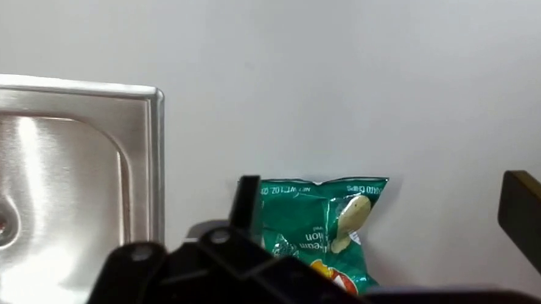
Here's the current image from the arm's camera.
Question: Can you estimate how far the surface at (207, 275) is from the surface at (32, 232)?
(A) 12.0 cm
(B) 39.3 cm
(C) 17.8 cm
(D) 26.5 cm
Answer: (B)

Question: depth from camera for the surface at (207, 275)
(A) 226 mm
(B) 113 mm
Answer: (B)

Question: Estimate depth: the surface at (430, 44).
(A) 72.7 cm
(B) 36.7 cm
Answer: (B)

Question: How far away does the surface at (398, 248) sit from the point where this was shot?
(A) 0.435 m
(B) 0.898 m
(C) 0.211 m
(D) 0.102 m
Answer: (A)

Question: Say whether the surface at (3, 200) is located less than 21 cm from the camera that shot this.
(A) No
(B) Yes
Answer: (A)

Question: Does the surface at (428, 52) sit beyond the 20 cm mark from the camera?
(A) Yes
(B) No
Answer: (A)

